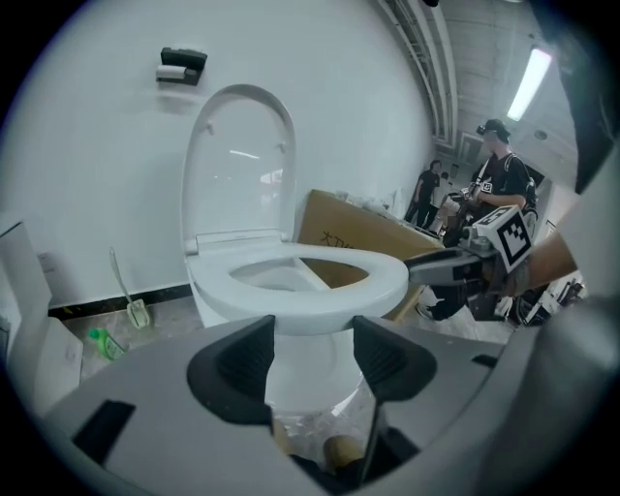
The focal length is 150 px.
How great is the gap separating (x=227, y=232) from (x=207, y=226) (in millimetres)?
66

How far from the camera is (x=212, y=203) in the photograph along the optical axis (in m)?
0.387

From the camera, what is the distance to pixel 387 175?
5.155ft

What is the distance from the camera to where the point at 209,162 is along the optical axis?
1.109ft

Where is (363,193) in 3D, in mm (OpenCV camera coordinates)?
(530, -551, 1391)

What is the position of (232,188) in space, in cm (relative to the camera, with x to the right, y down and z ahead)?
(-25.2, -18.8, 41.4)

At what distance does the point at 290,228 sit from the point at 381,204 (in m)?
0.532

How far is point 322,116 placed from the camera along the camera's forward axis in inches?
27.38

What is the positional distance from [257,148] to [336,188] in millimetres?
786

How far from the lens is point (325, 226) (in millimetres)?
871

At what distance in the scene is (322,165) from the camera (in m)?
0.891

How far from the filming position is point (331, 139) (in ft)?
2.702

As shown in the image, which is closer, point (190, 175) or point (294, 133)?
point (190, 175)

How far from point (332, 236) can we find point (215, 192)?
62.2 cm

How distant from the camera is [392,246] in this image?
597 mm

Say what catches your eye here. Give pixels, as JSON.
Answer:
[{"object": "toilet seat", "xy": [310, 292]}]

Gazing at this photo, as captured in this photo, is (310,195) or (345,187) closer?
(310,195)

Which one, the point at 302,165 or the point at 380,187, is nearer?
the point at 302,165
